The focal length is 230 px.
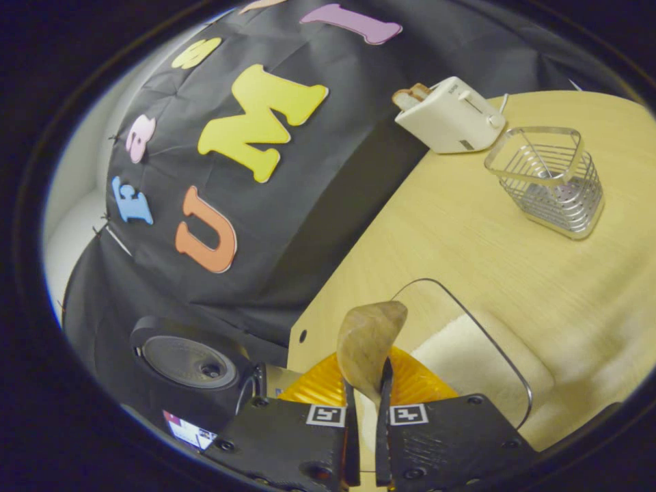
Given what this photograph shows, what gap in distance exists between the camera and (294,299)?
0.90 m

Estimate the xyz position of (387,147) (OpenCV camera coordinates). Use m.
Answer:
(0.157, -0.320, 0.569)

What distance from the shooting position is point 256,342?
3.232 ft

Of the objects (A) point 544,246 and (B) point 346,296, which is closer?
(A) point 544,246

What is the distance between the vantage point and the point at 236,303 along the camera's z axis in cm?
93.0

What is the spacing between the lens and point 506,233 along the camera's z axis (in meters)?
0.23

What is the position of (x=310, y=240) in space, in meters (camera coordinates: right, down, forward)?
(-0.057, -0.023, 0.742)

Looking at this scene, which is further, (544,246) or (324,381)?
(544,246)

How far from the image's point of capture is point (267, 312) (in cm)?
96.6

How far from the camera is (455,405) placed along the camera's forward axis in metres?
0.05

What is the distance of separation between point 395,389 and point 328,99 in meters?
0.68

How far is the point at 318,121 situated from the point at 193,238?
0.65m

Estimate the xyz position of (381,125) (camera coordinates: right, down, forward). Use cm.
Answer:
(13.2, -38.5, 53.1)

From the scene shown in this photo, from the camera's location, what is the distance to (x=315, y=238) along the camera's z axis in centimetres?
74.0

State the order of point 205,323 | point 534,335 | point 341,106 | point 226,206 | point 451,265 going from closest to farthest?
point 534,335, point 451,265, point 341,106, point 226,206, point 205,323

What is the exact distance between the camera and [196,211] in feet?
2.34

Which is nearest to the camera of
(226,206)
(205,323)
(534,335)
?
(534,335)

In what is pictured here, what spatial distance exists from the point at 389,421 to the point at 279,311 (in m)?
0.97

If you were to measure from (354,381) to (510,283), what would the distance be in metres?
0.23

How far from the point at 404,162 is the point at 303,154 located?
290mm

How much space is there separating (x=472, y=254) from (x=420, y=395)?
27.3 cm

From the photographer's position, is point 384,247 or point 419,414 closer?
point 419,414

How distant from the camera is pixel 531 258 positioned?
181 mm
